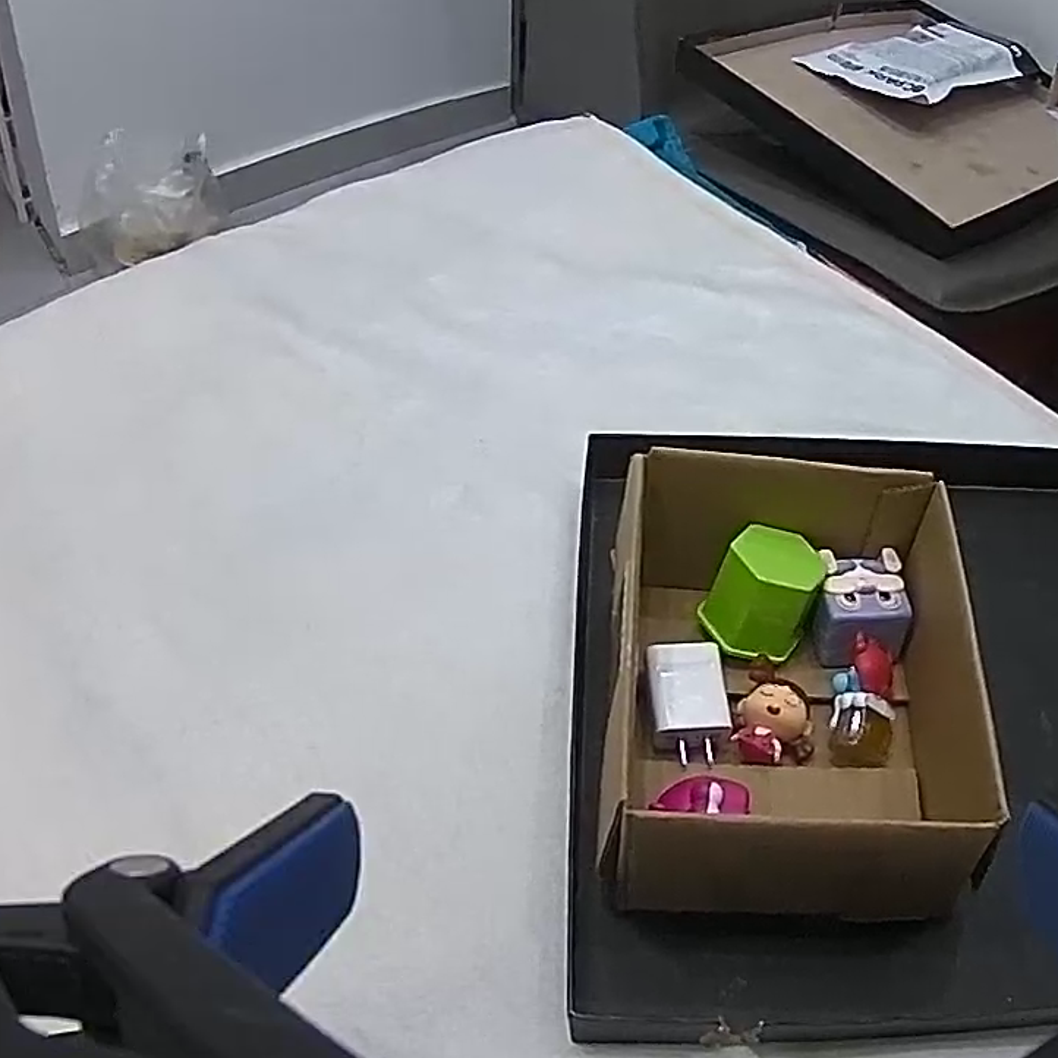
1. If one person said the white charger is left of the small bottle seen at (x=860, y=721) and another said the small bottle seen at (x=860, y=721) is left of the white charger, which claim would be right, the first claim or the second claim?
Options: the second claim | the first claim
the first claim
2. If the image were rotated 180 degrees in its own plane, which side of the white charger would the grey-blue cube toy be on, right or left?
Options: right | left
left
3. With pixel columns counted from the left edge, is the centre column minus the grey-blue cube toy's column positive or negative?
Options: negative | positive
negative
4. To centre the small bottle seen at (x=860, y=721) in the next shot, should the wrist yaw left or right?
Options: right | left
right
5. If the left and right halves of the photo were swapped, would the green hexagonal cup end up in the left half?
Options: no | yes
yes
